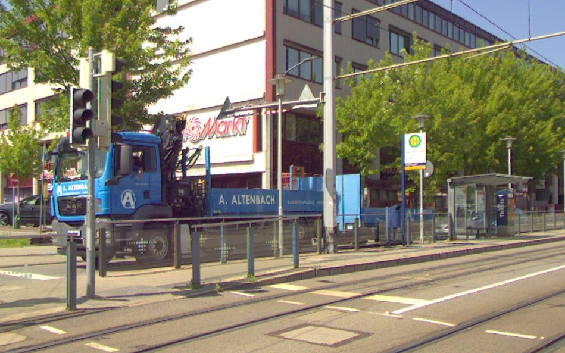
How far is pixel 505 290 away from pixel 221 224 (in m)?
5.99

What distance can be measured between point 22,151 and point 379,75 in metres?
19.2

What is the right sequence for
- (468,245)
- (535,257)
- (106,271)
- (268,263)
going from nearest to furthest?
1. (106,271)
2. (268,263)
3. (535,257)
4. (468,245)

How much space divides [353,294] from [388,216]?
10334mm

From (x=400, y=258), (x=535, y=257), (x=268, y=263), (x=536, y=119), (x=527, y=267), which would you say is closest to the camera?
(x=268, y=263)

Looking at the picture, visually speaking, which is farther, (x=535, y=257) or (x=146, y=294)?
(x=535, y=257)

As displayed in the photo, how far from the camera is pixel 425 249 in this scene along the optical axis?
54.7 feet

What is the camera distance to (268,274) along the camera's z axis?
36.5ft

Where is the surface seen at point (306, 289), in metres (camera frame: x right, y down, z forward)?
(0.36, 1.79, 9.79)

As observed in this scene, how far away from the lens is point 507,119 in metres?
37.7

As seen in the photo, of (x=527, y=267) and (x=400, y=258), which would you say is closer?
(x=527, y=267)

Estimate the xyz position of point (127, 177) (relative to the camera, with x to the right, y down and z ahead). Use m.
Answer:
(-3.44, 0.02, 12.68)

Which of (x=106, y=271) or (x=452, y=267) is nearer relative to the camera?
(x=106, y=271)

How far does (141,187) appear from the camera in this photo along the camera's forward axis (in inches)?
513

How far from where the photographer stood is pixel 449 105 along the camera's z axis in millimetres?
33105

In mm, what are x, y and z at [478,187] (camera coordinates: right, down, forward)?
(8408, 511, 27735)

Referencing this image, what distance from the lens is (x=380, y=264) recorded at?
45.6 feet

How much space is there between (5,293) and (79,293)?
1.10 metres

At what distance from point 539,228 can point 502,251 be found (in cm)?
1081

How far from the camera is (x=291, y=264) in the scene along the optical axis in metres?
12.0

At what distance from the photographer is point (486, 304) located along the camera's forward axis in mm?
8873

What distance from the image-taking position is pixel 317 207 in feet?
62.0

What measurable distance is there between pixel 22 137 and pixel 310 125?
2391cm
